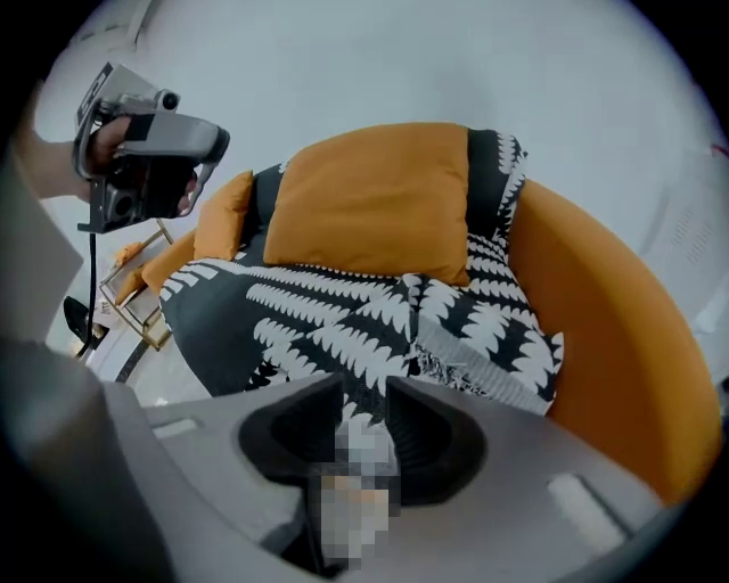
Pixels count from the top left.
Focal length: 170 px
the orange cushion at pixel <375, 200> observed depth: 32 centimetres.
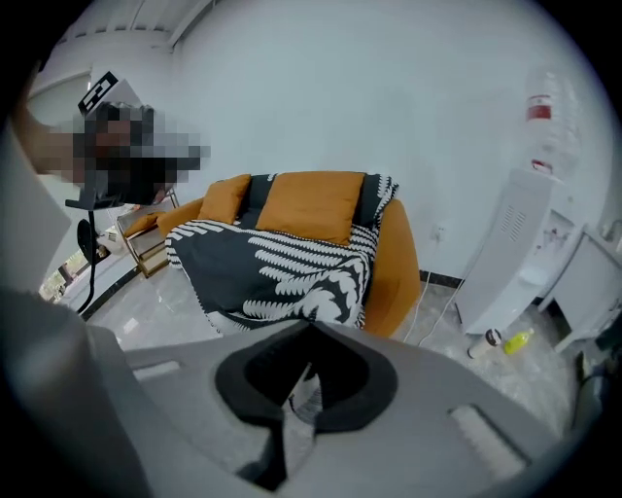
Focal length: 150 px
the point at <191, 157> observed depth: 115 centimetres.
